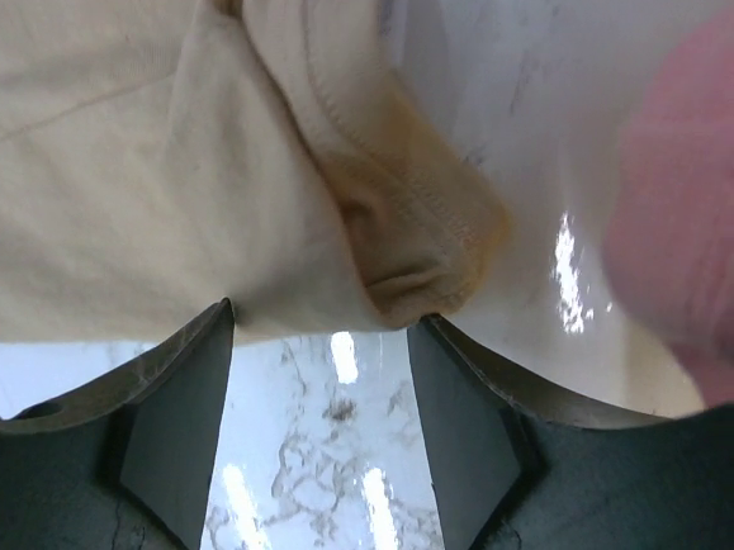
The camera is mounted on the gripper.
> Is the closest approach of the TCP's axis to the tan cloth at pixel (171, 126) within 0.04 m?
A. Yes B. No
B.
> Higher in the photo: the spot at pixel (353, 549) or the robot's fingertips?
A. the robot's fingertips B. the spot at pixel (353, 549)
A.
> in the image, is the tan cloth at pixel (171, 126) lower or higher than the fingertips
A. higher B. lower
A.
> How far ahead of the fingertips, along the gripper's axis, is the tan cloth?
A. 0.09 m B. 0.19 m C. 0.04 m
C.
